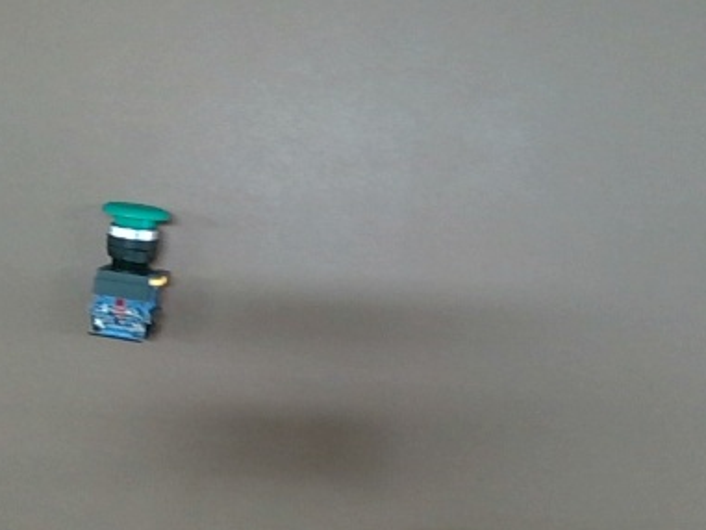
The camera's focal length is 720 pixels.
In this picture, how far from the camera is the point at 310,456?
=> About 0.444 metres
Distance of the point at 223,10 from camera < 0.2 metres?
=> No
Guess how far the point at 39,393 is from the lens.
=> About 0.436 metres
